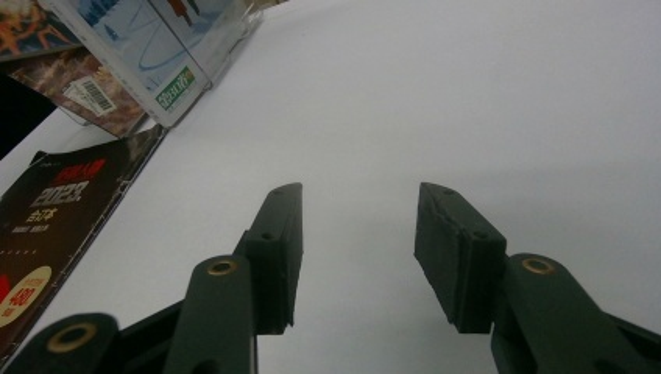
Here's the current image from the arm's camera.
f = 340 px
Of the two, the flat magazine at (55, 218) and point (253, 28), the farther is point (253, 28).
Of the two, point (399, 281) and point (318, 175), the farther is point (318, 175).
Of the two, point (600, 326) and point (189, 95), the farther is point (189, 95).
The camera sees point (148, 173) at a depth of 27.6 cm.
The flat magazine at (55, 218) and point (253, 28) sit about 27.7 cm from each other.
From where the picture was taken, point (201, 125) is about 29.2 cm away.
